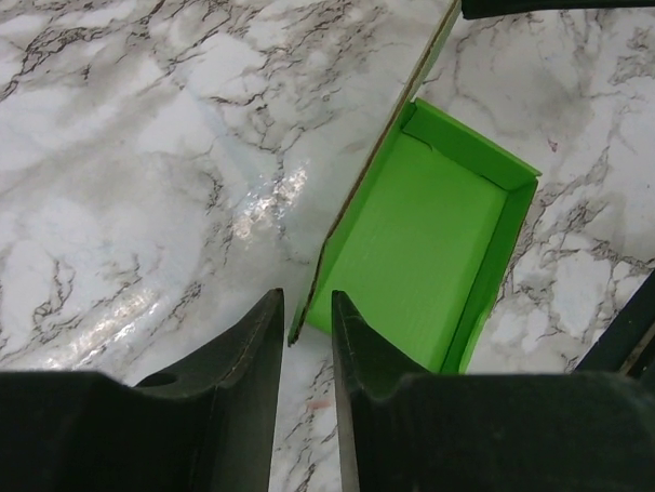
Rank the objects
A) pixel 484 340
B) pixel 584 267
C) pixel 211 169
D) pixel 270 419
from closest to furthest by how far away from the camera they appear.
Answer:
pixel 270 419, pixel 211 169, pixel 484 340, pixel 584 267

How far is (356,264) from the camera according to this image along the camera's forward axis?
0.220 metres

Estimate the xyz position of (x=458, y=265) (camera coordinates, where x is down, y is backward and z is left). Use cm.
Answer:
(1.1, -23.2, -7.2)

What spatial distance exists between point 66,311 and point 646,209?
1.164ft

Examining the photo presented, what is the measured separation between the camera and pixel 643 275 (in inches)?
10.97

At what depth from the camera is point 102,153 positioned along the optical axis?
0.646 feet

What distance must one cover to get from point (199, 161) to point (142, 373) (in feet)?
0.337

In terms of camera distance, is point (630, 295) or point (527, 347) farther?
point (630, 295)

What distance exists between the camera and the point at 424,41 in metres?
0.262

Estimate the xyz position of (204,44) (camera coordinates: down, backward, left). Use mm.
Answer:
(-106, -221, 65)

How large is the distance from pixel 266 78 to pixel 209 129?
44 mm

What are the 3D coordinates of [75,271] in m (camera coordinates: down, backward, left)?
(0.011, -0.185, 0.111)

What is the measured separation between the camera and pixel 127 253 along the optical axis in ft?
0.630

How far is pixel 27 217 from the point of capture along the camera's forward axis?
7.21 inches

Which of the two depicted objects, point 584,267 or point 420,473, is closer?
point 420,473

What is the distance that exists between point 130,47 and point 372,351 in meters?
0.202

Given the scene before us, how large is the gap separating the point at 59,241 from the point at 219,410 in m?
0.160

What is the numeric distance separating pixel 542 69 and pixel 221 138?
0.730 feet

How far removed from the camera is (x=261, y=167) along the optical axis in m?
0.218

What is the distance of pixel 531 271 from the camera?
25.3 centimetres

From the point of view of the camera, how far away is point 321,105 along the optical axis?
234 mm

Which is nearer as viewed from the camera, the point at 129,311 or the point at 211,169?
the point at 129,311

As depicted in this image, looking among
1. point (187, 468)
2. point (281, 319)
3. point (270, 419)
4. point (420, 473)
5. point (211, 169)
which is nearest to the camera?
point (420, 473)
